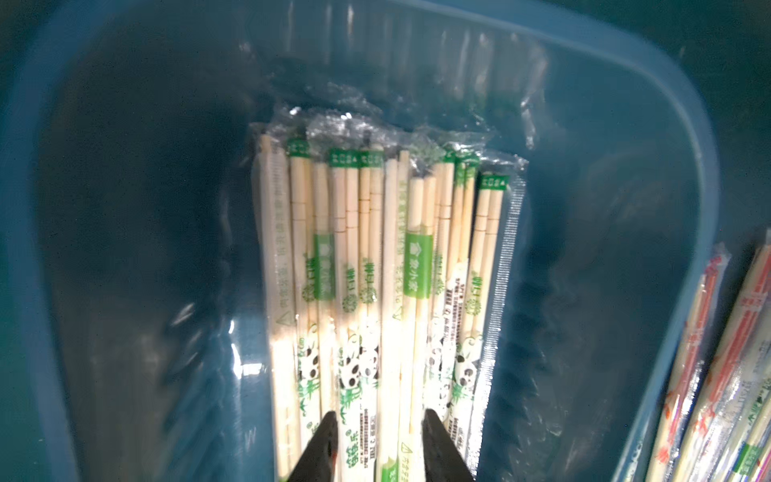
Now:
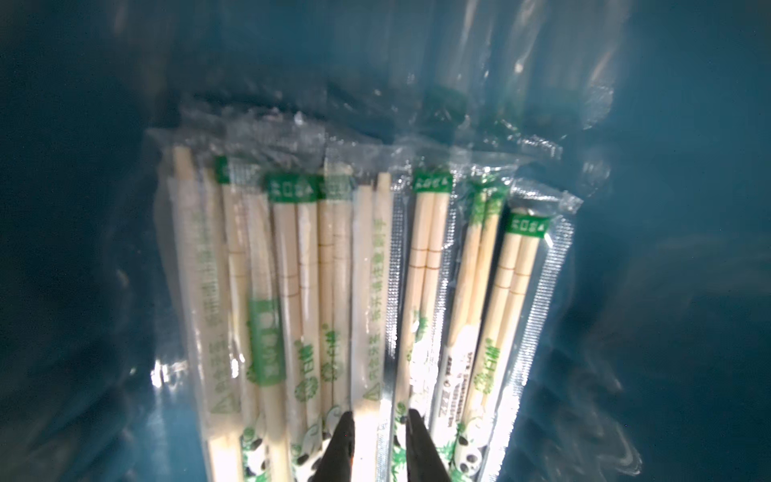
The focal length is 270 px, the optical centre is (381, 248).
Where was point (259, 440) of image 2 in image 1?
[309, 349]
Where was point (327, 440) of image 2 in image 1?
[359, 347]
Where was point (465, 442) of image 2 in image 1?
[462, 359]
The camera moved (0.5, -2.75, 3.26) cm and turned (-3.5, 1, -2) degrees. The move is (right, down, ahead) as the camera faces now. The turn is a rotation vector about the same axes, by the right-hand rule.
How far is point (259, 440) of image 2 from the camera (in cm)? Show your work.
Match in image 1: (309, 349)
Lens distortion: small, but non-square pixels can throw off triangulation
Estimated depth ~ 8.9 cm
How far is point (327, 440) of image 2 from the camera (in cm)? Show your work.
Match in image 1: (359, 347)
Lens distortion: small, but non-square pixels can throw off triangulation
Estimated depth ~ 9.2 cm
